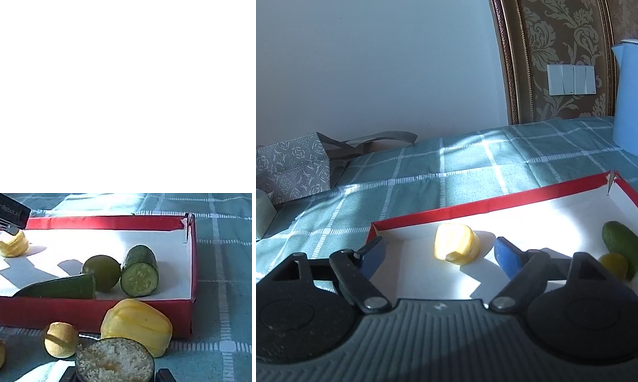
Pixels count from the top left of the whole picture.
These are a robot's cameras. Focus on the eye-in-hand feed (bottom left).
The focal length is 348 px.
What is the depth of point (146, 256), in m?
0.32
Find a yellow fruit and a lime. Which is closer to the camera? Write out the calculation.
Yellow fruit: at (137, 327), depth ≈ 23.3 cm
Lime: at (101, 271), depth ≈ 31.6 cm
Compare the depths: 23.3 < 31.6
Closer to the camera: yellow fruit
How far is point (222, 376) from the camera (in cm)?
23.0
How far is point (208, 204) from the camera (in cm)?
57.4
